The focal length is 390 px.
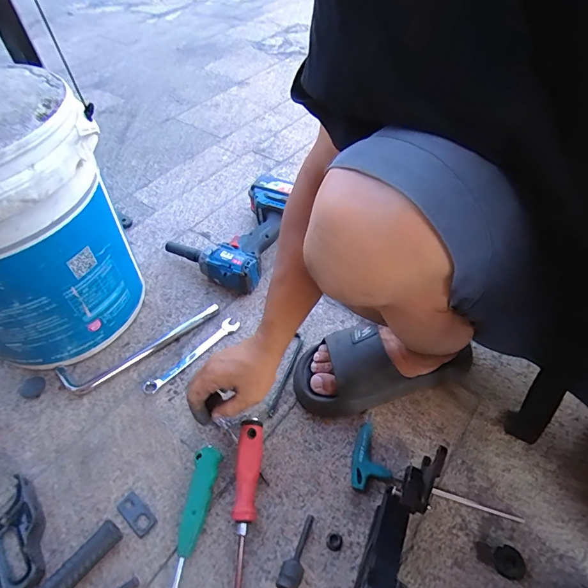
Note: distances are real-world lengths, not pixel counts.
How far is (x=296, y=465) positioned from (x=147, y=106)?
102.3 cm

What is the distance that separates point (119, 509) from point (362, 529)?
0.29m

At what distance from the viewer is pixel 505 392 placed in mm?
548

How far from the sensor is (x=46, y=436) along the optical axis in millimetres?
525

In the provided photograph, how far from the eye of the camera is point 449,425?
524 millimetres

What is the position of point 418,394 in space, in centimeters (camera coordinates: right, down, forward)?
(17.6, 14.1, 55.3)

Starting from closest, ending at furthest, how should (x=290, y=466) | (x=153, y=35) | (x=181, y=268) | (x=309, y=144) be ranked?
(x=290, y=466), (x=181, y=268), (x=309, y=144), (x=153, y=35)

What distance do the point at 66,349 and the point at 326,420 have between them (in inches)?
15.08

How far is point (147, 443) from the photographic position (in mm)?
518

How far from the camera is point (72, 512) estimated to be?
0.47 meters

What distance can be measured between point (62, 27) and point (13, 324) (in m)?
1.36

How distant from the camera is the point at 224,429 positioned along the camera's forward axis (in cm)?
52.1

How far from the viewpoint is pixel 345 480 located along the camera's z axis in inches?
18.97

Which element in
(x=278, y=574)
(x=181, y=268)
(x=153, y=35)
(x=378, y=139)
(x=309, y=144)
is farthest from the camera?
(x=153, y=35)

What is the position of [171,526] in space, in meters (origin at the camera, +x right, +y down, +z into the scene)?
(-0.142, 0.270, 0.456)

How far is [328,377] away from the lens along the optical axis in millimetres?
545

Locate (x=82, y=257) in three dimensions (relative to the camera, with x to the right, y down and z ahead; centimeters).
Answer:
(-26.8, -4.6, 49.6)

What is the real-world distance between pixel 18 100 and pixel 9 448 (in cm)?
42.8

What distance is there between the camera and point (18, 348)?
0.53 metres

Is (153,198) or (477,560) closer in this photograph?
(477,560)

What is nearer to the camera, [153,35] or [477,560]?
[477,560]

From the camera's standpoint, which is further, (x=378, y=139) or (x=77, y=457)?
(x=77, y=457)

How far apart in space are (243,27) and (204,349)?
1.41 meters
